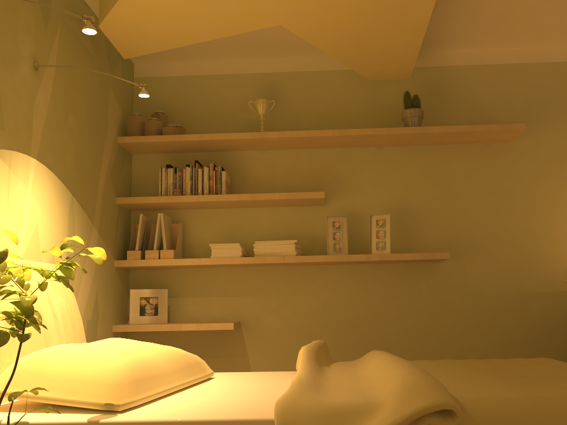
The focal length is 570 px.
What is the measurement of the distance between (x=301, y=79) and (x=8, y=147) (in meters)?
2.16

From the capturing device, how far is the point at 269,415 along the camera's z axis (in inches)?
62.2

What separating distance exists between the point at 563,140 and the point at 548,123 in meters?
0.15

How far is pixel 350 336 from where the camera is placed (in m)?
3.70

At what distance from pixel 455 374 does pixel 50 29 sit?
2.42 m

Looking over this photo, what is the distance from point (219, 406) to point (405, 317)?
2.19m

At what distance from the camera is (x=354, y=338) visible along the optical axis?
369 centimetres

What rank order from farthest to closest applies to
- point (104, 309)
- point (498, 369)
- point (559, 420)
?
point (104, 309) → point (498, 369) → point (559, 420)

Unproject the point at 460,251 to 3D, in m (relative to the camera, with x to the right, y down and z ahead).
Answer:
(1.18, 0.26, 3.74)

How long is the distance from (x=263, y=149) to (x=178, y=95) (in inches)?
28.8

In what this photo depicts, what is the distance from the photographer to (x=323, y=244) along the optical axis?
380 centimetres

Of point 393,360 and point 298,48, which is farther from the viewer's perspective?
point 298,48

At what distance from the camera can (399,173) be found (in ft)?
12.6

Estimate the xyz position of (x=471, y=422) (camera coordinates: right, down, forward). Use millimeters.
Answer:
(490, 547, 1465)

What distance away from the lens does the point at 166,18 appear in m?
2.93

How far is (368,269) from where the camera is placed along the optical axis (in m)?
3.75

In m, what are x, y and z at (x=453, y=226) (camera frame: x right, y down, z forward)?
(1.14, 0.09, 3.76)

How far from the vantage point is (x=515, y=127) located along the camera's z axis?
354 cm

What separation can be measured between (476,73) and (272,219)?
1744 millimetres

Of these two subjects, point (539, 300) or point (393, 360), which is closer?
point (393, 360)

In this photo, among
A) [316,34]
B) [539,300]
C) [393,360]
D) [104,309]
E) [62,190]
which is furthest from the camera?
[539,300]

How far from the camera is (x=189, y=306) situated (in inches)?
149

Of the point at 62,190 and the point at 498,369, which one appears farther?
the point at 62,190
